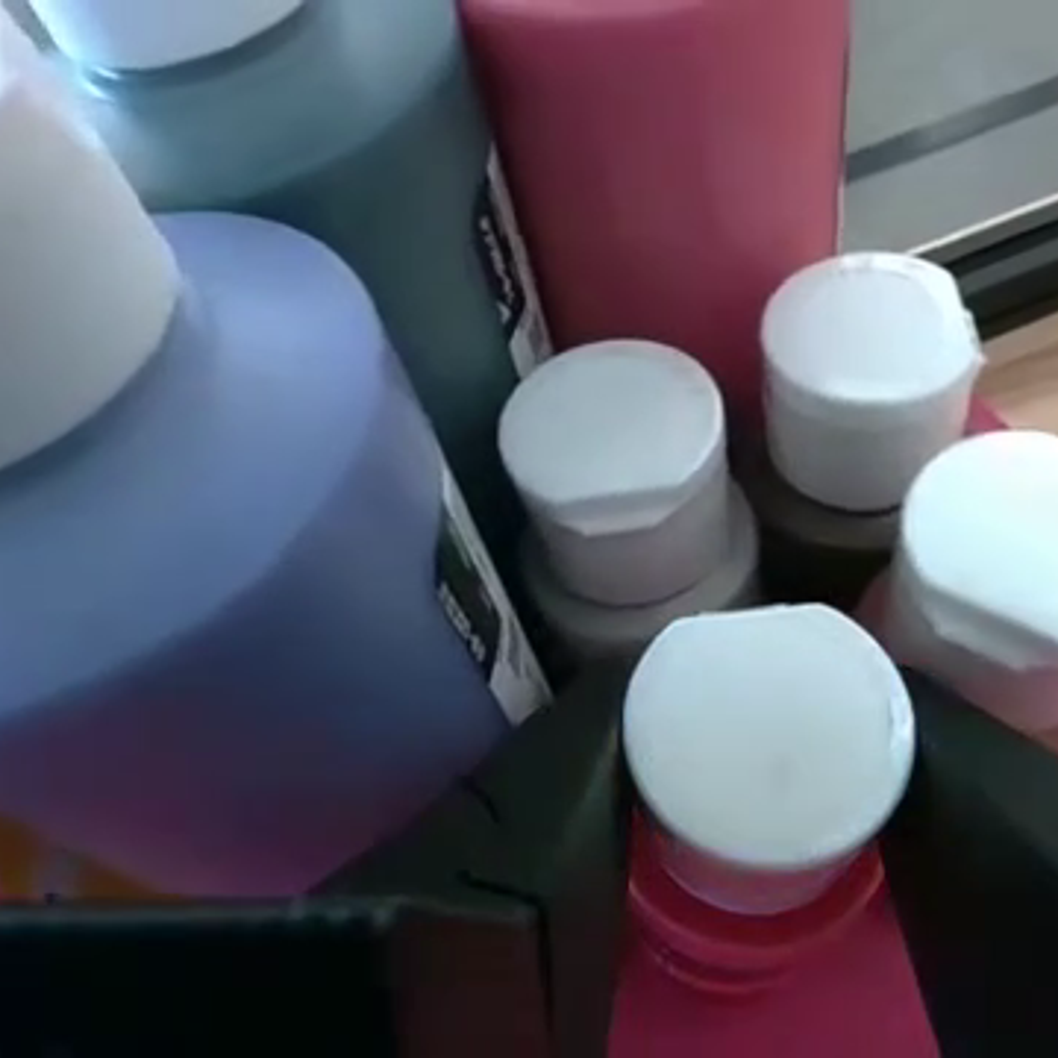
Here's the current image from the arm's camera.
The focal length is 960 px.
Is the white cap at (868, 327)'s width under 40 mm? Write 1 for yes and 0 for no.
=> 1
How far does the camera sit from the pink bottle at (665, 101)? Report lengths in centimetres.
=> It's roughly 10 cm from the lens.
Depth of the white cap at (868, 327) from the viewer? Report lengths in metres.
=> I'd say 0.12 m.
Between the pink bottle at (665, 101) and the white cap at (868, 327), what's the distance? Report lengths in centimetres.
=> About 4 cm apart.
